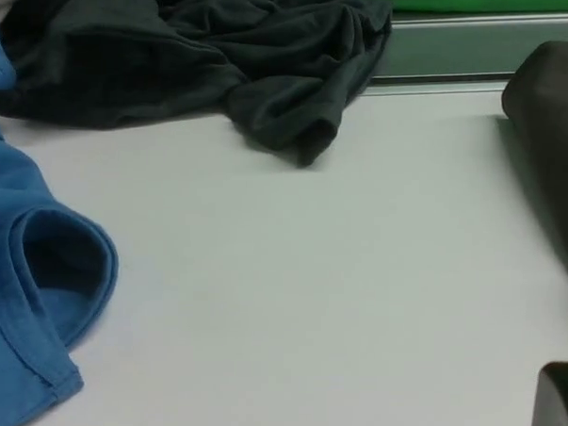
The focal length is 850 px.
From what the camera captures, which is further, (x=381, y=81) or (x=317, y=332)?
(x=381, y=81)

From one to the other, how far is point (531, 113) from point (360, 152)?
0.311 feet

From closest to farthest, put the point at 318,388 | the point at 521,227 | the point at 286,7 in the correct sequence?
the point at 318,388, the point at 521,227, the point at 286,7

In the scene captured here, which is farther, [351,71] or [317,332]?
[351,71]

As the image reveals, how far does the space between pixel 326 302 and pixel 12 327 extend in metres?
0.131

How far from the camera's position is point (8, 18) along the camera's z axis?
0.511m

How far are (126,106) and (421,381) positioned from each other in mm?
266

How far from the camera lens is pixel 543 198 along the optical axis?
436 mm

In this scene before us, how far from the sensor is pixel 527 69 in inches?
18.72

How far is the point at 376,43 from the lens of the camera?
55.8 cm

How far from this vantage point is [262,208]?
43.5 cm

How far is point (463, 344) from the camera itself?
13.70 inches

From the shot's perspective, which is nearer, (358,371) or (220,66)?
(358,371)

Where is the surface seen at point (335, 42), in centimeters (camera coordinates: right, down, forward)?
(3.3, -10.8, 53.7)

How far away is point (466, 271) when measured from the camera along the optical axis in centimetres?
38.8

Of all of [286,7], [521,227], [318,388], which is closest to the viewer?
[318,388]

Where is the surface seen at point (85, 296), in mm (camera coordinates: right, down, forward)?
(-82, 34, 352)

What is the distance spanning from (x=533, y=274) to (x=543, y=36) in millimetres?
276

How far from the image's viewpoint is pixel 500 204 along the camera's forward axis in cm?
43.5

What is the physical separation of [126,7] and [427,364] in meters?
0.277

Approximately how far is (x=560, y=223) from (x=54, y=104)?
29.4cm

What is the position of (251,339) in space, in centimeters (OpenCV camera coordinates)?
(-1.3, 5.3, 35.3)

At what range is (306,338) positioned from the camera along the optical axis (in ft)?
1.155
